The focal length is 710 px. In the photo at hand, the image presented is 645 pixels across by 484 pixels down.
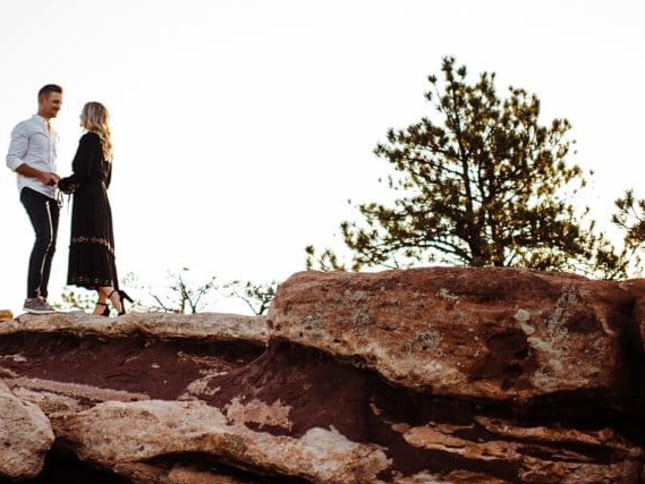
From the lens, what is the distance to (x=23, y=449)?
13.9ft

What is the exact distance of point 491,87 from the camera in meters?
15.7

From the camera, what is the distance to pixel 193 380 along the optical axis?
6.14 meters

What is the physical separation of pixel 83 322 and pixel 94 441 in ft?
7.88

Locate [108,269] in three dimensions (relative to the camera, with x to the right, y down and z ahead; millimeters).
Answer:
(-2425, 313, 7800)

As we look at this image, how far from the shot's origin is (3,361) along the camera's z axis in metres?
6.62

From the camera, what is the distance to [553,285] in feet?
15.0

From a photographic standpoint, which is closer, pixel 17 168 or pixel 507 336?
pixel 507 336

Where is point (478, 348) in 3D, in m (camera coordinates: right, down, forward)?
(0.91, 0.62, 4.42)

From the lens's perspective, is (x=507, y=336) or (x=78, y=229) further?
(x=78, y=229)

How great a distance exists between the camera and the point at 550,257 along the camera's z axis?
1446 centimetres

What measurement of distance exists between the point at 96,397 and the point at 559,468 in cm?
362

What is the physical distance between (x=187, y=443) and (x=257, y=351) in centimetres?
205

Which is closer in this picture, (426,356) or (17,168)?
(426,356)

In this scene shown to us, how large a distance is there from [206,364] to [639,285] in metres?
3.53

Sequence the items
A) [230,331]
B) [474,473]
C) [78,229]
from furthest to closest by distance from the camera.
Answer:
[78,229] > [230,331] > [474,473]

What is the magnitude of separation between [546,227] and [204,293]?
8426 mm

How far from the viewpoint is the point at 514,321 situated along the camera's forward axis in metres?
4.45

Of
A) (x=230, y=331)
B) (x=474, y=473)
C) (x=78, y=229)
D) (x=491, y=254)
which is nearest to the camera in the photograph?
(x=474, y=473)

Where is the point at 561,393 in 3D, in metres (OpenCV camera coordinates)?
(1.32, 0.84, 4.27)

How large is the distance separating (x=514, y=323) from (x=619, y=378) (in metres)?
0.61

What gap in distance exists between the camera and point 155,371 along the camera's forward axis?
632 centimetres

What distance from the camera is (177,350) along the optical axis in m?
6.53
